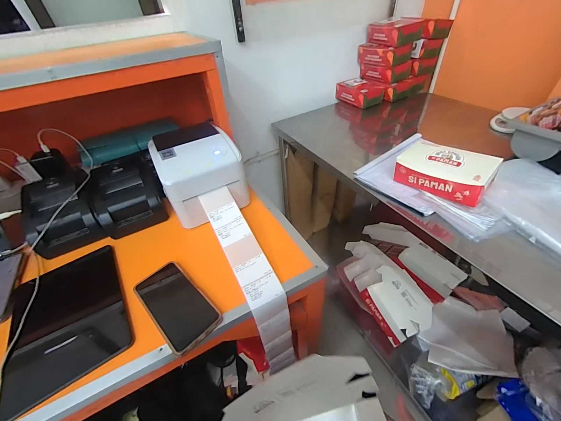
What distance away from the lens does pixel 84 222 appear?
1.720ft

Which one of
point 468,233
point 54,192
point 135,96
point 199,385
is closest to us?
point 468,233

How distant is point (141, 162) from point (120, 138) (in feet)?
0.581

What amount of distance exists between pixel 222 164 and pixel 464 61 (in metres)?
1.142

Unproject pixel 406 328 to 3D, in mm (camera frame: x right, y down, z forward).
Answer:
(540, 507, 1057)

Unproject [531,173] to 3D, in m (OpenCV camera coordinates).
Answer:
(0.578, -0.086, 0.566)

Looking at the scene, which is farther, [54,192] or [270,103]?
[270,103]

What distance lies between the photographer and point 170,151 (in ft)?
1.684

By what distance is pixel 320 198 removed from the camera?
126.1 cm

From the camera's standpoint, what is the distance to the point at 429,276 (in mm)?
1133

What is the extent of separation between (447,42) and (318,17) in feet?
1.908

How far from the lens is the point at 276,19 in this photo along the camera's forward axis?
2.765 feet

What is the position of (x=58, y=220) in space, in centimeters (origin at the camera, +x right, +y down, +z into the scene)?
(-45.6, 2.0, 50.5)

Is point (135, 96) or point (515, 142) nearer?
point (515, 142)

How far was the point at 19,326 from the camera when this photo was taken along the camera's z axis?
0.407 m

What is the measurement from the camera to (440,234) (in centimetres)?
58.3

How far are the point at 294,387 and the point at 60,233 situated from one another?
55.3 cm

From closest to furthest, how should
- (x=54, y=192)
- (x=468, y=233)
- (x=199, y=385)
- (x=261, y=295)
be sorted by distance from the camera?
(x=261, y=295) → (x=468, y=233) → (x=54, y=192) → (x=199, y=385)

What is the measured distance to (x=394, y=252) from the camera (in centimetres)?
122.5

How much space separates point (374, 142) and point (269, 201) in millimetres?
567

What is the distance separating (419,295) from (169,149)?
42.80 inches

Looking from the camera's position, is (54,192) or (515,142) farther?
(515,142)

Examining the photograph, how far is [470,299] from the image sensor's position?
1.040 m
